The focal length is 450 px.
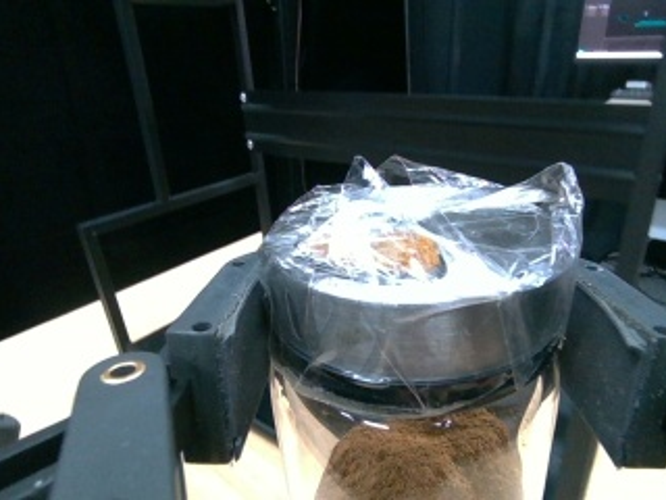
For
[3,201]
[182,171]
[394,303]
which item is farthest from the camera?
[182,171]

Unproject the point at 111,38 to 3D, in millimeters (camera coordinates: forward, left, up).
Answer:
(1156, 543, 521)

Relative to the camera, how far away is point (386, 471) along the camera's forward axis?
0.075 metres

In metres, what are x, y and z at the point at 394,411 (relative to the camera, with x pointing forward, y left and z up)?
(0.073, -0.010, -0.026)

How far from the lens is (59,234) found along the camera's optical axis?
3.837 feet

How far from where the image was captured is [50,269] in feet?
3.856

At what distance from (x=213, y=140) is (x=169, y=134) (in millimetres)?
146

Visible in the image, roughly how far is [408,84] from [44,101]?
1065 millimetres

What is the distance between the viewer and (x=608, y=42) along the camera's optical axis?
1.659 meters

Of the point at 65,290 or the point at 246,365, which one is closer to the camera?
the point at 246,365

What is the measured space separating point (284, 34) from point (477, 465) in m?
1.446

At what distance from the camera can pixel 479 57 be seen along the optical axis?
1.847 metres

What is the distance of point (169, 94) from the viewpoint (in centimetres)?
130.6

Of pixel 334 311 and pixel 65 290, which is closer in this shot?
pixel 334 311

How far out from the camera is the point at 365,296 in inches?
2.72

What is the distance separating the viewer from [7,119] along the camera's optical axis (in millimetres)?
1035

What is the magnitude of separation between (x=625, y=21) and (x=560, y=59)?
1.271 feet

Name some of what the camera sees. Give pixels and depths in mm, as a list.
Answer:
- jar (419,344): 69 mm
